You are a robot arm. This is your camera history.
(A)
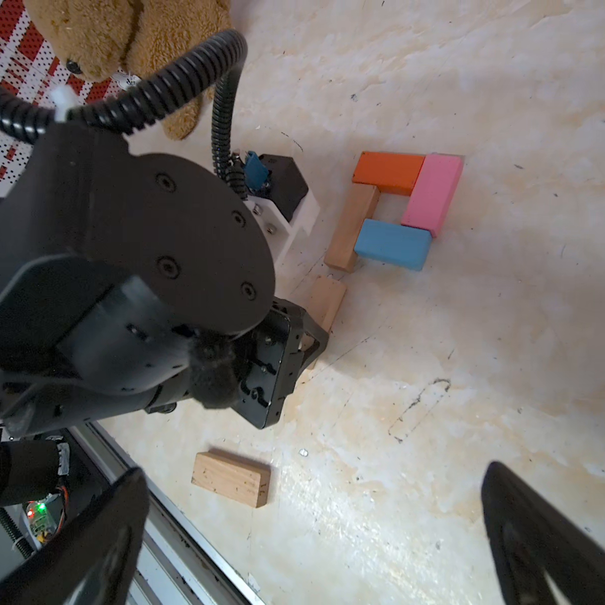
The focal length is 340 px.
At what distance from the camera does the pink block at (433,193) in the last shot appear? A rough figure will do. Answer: Roughly 27 centimeters.
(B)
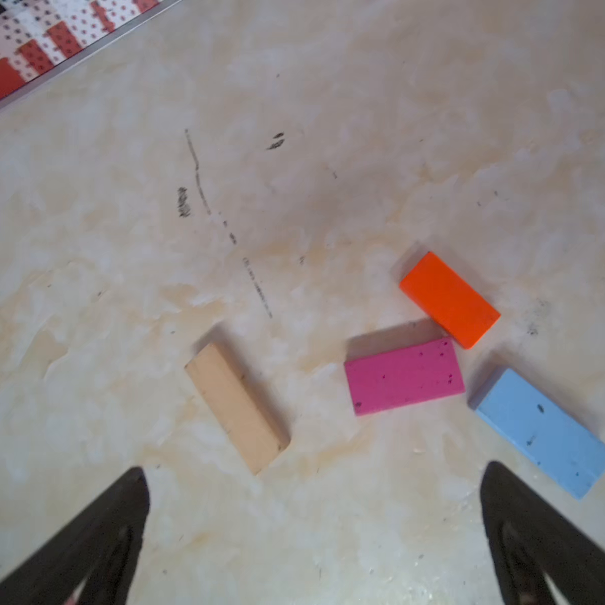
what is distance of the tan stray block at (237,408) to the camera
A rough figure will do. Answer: Roughly 20 centimeters.
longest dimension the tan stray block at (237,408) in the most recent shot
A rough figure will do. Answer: Roughly 7 centimeters.
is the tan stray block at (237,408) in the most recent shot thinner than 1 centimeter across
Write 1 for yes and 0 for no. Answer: 0
